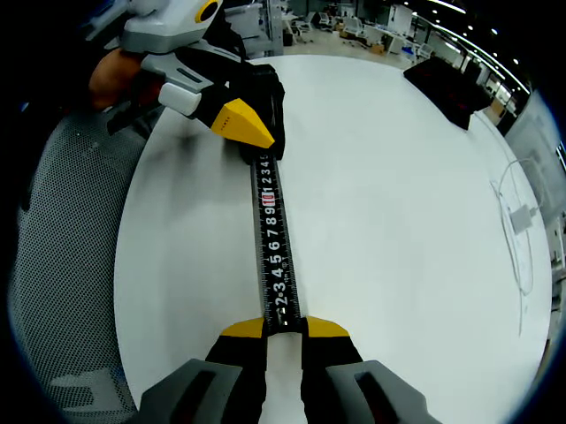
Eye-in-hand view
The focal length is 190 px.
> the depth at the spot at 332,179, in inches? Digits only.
6.8
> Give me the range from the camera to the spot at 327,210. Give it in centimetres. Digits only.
16.1
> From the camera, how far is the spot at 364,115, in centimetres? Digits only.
21.3
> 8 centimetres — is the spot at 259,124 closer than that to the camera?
No
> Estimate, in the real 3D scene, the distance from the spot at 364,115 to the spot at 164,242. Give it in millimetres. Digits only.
290
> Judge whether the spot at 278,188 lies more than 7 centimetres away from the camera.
Yes
